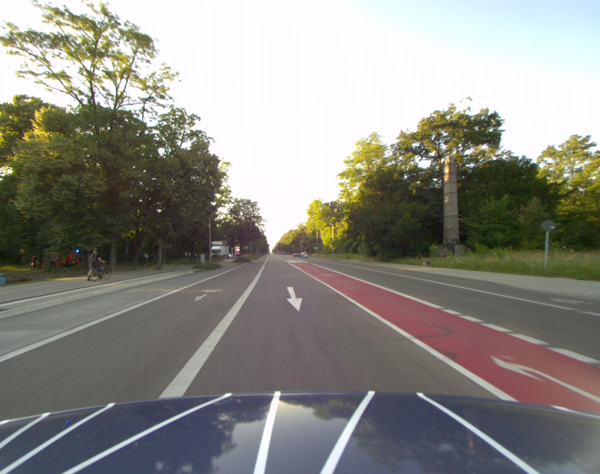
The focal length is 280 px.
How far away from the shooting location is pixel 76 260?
41155 millimetres

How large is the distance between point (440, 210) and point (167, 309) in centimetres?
3265

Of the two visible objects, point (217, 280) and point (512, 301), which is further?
point (217, 280)

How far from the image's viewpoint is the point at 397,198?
33651mm

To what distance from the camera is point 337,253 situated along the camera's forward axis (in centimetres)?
7275

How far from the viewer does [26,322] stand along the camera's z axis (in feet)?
22.8

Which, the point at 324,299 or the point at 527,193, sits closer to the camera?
the point at 324,299

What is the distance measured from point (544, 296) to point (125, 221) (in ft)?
84.1

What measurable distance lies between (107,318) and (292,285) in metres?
7.94

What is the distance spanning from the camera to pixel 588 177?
5063 cm

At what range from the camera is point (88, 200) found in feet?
64.7

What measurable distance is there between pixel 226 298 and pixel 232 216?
123ft

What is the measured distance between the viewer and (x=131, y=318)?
702cm

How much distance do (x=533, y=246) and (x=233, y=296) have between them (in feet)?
93.6

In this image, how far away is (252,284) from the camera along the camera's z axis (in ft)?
46.6

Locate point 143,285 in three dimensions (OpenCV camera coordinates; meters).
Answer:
(-8.83, 2.72, 14.73)

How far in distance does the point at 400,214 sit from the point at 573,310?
2415 cm

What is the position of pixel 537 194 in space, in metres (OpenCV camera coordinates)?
(23.76, -4.17, 30.44)

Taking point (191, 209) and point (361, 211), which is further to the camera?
point (361, 211)

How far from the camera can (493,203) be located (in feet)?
93.3

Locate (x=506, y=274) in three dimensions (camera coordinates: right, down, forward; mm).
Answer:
(12659, 2389, 18171)

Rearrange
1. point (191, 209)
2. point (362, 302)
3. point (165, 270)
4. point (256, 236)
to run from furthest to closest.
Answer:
point (256, 236), point (165, 270), point (191, 209), point (362, 302)

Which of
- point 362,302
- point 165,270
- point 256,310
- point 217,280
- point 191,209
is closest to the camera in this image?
point 256,310
